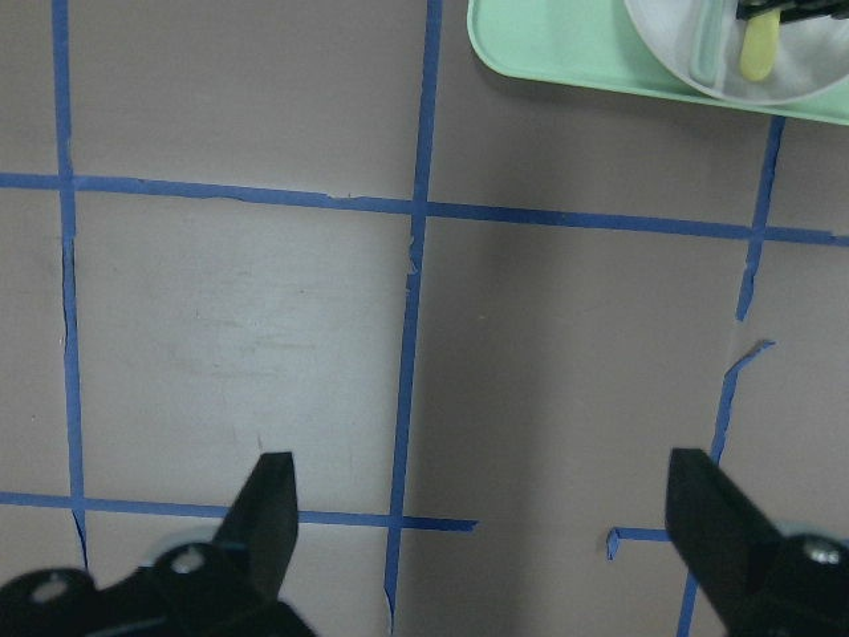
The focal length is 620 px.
Query: Is the plate at (812, 60) further left than the gripper is?
Result: No
Query: How far past the fingertips, in the pointing direction, is the plate at (812, 60)? No need to be exact.
Result: Depth-wise, along the approach, the plate at (812, 60) lies in front of the fingers by 287 millimeters.
Query: In the end effector frame, what up/down move lines me up with the plate at (812, 60)? No need to be exact.
Result: Looking through the wrist camera, the vertical separation between the gripper's forward line and the plate at (812, 60) is 152 millimeters up.
